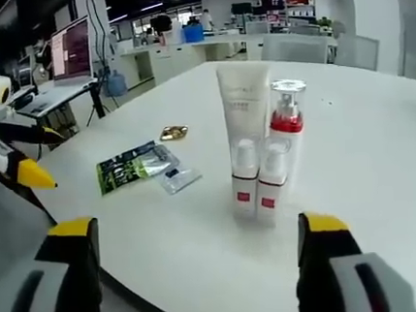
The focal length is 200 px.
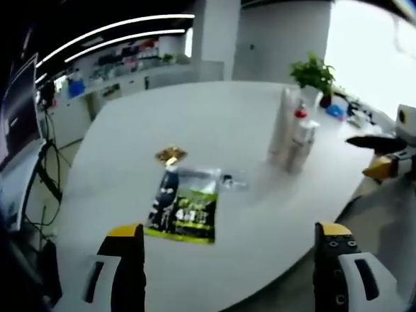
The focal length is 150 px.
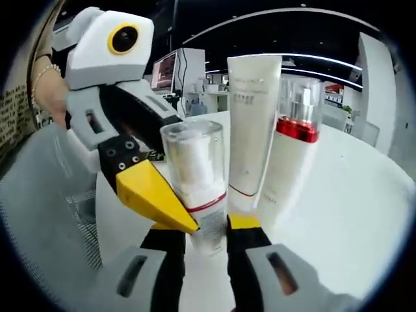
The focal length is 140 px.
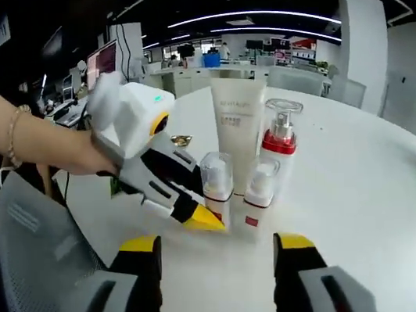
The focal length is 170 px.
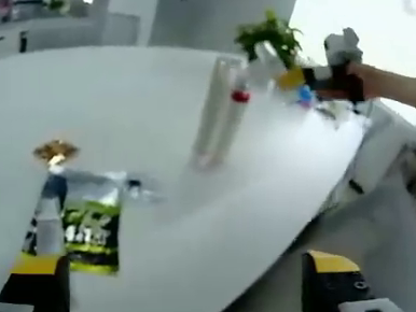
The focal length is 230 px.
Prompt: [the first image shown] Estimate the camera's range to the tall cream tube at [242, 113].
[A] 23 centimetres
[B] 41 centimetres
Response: A

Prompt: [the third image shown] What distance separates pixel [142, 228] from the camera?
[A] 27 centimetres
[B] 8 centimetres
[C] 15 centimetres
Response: C

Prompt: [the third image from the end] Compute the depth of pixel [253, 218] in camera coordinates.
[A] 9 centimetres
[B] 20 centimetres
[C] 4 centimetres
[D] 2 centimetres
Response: A

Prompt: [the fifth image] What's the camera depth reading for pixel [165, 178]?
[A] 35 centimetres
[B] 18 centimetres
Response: A

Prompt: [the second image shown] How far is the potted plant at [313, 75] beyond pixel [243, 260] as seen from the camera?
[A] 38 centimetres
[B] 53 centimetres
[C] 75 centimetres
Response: B

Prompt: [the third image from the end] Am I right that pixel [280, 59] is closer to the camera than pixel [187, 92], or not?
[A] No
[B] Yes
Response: B

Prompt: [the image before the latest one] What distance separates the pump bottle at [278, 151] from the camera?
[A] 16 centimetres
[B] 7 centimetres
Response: A

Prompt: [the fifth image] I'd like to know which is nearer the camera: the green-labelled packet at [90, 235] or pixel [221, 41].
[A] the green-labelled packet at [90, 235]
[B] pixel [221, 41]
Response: A

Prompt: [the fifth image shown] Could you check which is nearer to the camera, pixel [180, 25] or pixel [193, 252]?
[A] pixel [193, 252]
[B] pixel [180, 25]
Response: A

